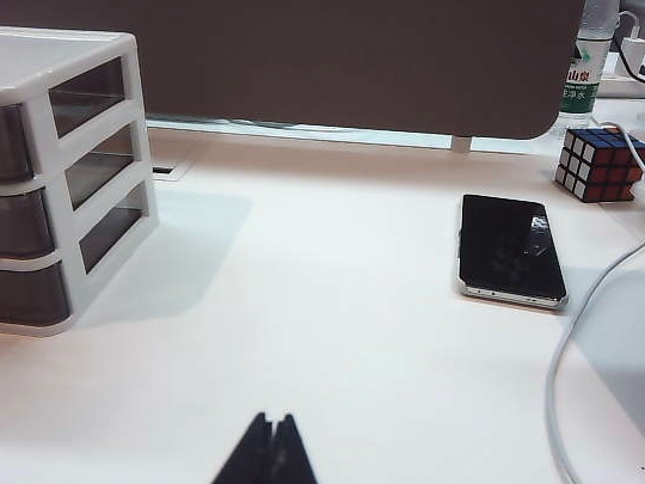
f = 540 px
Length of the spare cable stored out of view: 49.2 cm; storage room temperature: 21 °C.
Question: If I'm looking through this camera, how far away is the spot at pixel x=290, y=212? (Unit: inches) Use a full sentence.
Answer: The spot at pixel x=290, y=212 sits 20.2 inches from the camera.

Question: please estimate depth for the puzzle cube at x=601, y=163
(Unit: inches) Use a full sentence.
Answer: The puzzle cube at x=601, y=163 sits 20.7 inches from the camera.

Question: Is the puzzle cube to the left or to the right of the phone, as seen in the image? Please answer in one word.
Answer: Right

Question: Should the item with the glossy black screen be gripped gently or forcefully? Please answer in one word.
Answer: Gently

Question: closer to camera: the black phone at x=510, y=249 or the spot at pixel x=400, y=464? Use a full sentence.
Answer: Of the two, the black phone at x=510, y=249 and the spot at pixel x=400, y=464, the one nearest the camera is the spot at pixel x=400, y=464.

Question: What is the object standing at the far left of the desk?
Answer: It is a small white drawer unit with dark translucent drawers.

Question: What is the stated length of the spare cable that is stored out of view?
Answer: 49.2 cm

